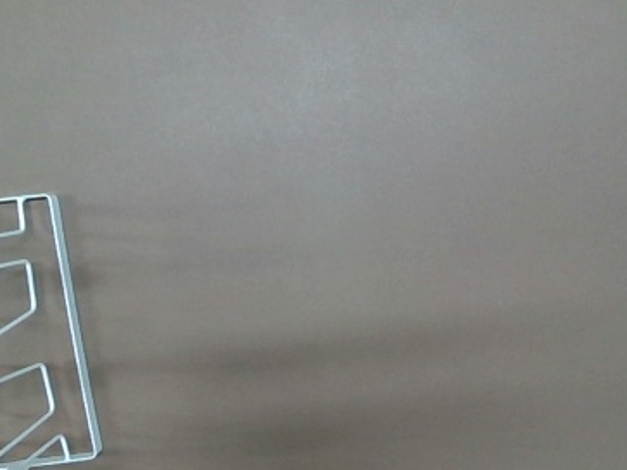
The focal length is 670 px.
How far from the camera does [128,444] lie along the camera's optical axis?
573 mm

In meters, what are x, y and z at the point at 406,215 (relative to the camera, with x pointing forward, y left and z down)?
(0.548, -0.076, -0.016)

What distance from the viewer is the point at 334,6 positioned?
0.538m

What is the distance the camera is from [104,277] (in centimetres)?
56.3

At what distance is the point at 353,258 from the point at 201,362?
15.6 cm

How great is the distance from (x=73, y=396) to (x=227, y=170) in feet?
0.771

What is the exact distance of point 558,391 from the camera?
554mm

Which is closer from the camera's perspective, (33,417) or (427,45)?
(427,45)

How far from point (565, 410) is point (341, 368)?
19.4 centimetres

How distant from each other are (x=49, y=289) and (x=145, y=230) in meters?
0.097

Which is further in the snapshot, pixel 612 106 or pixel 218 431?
pixel 218 431

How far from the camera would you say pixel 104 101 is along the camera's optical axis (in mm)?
552

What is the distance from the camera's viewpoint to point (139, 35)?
1.792ft

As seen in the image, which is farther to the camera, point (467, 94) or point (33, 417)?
point (33, 417)

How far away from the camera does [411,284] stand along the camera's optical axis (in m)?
0.552

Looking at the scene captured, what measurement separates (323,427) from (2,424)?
10.96 inches

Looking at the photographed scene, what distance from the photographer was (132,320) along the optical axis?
56.5 centimetres

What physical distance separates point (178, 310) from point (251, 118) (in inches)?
6.69

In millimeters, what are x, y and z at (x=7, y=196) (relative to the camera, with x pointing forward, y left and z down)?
(560, 253, -32)

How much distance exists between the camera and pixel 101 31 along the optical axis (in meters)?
0.547

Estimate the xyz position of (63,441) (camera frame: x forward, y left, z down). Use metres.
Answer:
(0.570, 0.215, 0.177)
